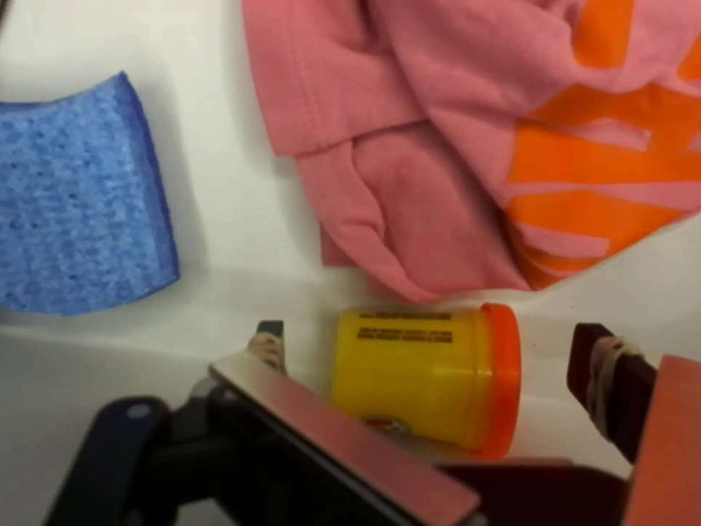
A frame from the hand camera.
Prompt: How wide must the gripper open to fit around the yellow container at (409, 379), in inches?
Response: About 2.2 in.

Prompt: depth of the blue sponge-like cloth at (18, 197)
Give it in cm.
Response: About 15.5 cm.

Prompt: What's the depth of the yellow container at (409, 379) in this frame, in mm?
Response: About 166 mm.

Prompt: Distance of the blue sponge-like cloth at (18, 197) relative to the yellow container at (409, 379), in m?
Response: About 0.127 m.

